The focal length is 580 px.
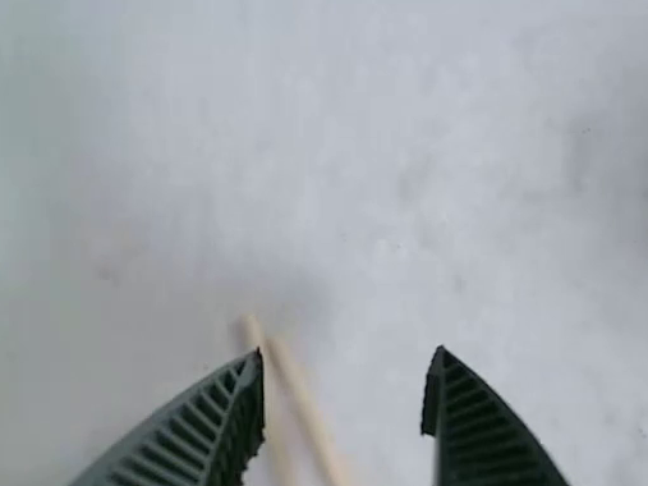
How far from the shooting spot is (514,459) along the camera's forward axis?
0.096 m

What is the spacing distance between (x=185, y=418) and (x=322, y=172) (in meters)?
0.084

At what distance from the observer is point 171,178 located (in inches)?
6.57

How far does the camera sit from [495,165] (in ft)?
0.540

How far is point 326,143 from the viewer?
0.166 meters

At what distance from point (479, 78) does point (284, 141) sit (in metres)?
0.057

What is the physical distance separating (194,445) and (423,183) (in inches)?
3.85

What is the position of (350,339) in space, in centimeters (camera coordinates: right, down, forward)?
(0.7, 2.7, 16.1)

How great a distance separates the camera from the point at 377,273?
16.2 cm

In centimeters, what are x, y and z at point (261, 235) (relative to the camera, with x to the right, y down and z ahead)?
(-1.8, -0.2, 16.4)

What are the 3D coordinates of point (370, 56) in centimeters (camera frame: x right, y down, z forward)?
(1.3, -5.3, 16.9)

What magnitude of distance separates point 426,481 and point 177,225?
98 millimetres

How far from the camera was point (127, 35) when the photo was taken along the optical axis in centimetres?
17.2

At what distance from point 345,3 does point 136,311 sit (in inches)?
4.25

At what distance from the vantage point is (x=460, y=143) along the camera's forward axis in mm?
165

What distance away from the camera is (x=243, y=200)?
0.166 m

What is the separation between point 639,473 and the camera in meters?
0.156

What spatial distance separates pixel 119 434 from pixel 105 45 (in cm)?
11.5
